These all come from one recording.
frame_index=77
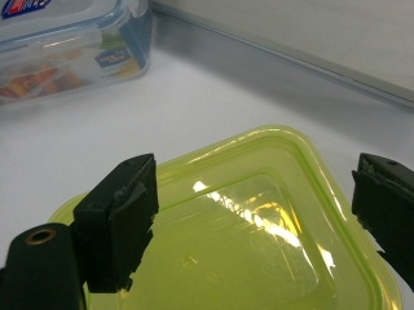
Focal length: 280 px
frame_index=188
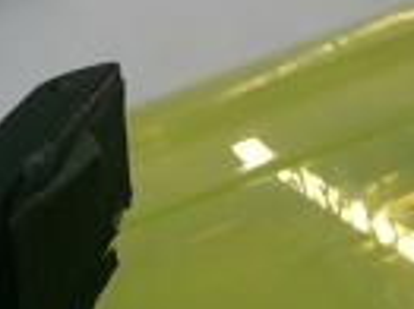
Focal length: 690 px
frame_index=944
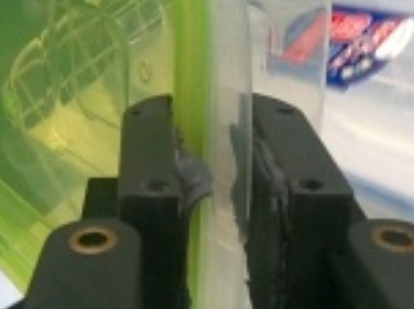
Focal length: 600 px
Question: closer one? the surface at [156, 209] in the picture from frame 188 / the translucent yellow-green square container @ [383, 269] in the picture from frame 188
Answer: The translucent yellow-green square container @ [383, 269] in the picture from frame 188

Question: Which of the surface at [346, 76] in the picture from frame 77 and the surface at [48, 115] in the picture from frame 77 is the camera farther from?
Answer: The surface at [48, 115] in the picture from frame 77

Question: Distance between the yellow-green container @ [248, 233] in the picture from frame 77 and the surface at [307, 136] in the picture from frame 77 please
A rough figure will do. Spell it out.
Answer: Eight centimetres

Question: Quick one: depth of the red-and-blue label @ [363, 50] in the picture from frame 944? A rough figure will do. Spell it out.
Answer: Twenty-four centimetres

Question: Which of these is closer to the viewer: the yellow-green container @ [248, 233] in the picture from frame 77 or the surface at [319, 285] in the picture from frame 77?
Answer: The surface at [319, 285] in the picture from frame 77

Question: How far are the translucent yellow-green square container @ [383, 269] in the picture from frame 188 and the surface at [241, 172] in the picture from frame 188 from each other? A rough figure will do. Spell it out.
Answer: Five centimetres

